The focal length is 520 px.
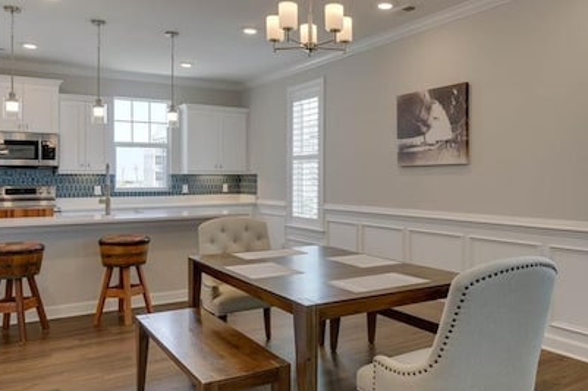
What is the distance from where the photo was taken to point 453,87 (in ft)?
14.0

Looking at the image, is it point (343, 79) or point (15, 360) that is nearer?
point (15, 360)

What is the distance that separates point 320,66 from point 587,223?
3708 mm

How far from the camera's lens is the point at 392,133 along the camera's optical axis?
5.02 meters

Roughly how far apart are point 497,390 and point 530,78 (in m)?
2.54

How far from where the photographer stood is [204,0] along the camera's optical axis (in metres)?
4.24

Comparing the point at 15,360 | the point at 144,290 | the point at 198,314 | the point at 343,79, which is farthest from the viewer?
the point at 343,79

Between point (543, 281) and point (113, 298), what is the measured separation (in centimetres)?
378

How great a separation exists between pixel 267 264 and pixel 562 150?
2.17m

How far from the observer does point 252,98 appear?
25.7 feet

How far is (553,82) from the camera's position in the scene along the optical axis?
3.48 meters

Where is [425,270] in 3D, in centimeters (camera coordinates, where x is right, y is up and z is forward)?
(75, -42, 292)

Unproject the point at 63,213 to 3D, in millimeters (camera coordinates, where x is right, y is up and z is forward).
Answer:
(-2855, -200, 6957)

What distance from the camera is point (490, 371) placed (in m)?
1.91

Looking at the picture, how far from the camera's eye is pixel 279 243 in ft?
23.4

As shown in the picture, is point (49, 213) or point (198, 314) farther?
point (49, 213)

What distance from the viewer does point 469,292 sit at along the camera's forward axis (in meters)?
1.78

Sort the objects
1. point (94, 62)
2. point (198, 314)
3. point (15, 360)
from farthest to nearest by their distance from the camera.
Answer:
1. point (94, 62)
2. point (15, 360)
3. point (198, 314)

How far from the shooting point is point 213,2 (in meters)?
4.26

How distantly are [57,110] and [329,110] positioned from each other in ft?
11.1

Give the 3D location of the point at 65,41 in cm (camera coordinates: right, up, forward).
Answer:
(-239, 164, 572)

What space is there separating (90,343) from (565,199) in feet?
11.8

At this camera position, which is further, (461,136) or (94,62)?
(94,62)
